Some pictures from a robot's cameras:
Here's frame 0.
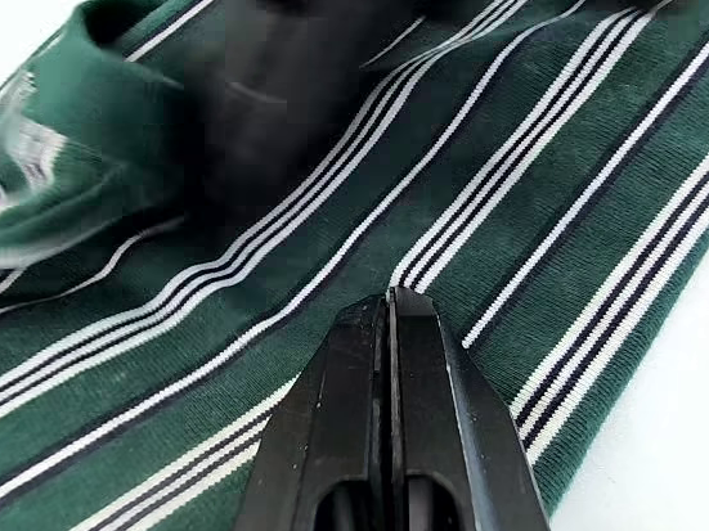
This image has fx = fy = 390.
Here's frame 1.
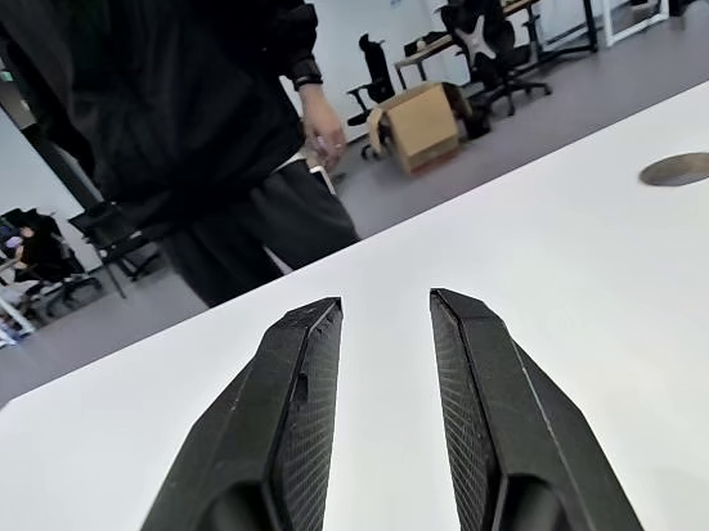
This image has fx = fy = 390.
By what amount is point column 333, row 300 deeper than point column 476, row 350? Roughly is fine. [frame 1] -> 0.03 m
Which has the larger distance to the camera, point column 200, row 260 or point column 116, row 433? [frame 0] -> point column 200, row 260
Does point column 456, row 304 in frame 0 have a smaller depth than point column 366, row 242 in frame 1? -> yes
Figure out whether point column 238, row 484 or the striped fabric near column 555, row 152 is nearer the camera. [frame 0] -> point column 238, row 484
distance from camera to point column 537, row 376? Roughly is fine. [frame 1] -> 0.06 m
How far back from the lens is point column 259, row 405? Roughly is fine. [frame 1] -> 0.06 m
